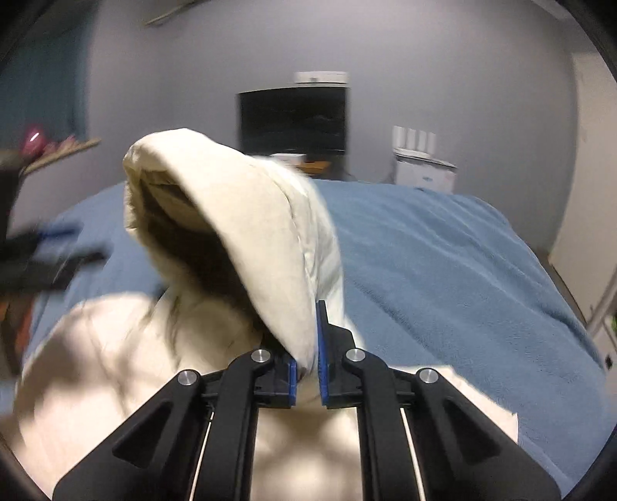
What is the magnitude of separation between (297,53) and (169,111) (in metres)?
1.231

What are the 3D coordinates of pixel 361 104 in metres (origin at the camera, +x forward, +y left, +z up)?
(1.254, -0.330, 0.919)

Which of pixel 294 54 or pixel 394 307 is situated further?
pixel 294 54

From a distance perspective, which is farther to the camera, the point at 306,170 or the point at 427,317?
the point at 306,170

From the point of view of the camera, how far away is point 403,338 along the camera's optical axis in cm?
23.9

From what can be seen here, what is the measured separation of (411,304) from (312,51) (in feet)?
5.476

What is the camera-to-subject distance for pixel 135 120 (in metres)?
1.458

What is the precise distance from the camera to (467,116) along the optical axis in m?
1.075

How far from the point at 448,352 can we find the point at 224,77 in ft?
6.630

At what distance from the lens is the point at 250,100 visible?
1.294m

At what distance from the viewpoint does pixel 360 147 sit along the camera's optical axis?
138.0 centimetres

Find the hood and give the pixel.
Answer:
[278, 239]

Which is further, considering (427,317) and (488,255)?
(488,255)

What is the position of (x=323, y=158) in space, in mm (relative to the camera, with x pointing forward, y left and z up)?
(1412, -95, 585)

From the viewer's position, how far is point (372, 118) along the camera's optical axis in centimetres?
127.6

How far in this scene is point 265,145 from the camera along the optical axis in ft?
4.729

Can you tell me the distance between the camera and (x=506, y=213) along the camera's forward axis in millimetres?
1262

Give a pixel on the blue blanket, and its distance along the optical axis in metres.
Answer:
(443, 262), 0.346 metres

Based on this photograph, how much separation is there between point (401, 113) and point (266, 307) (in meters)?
1.549
